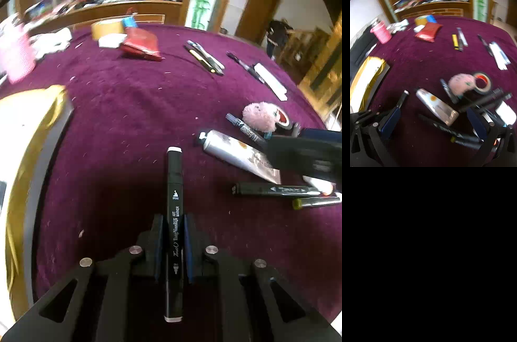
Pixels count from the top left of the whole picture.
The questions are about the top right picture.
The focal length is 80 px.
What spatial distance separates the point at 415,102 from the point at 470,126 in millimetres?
141

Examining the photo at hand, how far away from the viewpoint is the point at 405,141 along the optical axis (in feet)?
0.487

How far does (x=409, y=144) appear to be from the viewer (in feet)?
0.471

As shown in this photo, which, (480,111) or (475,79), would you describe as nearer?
(480,111)

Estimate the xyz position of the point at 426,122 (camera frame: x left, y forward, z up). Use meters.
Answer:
(0.016, 0.163, -0.088)

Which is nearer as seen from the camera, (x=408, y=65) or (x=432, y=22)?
(x=408, y=65)

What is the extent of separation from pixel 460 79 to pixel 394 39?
16.95 inches

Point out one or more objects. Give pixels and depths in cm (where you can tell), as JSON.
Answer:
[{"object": "white packet", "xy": [499, 56]}, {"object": "red pouch", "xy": [428, 32], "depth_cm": 28.1}, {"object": "black marker", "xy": [450, 129], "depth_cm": 13.5}, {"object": "white bottle", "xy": [506, 114]}, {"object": "yellow tape roll", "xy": [421, 21], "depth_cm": 35.1}, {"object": "silver tube", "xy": [436, 106], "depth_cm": 16.3}]

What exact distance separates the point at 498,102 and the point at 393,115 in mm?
208

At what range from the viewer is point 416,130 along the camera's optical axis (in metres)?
0.158

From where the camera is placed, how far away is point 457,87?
0.518ft

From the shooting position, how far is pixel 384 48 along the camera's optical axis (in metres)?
0.358

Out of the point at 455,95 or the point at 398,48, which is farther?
the point at 398,48

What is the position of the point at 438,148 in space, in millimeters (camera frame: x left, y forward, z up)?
(-12, 130, -143)

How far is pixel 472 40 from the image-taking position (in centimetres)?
25.1

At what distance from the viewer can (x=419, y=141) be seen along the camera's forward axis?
0.145 meters

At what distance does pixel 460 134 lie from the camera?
0.126 meters

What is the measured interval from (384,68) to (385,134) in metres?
0.235
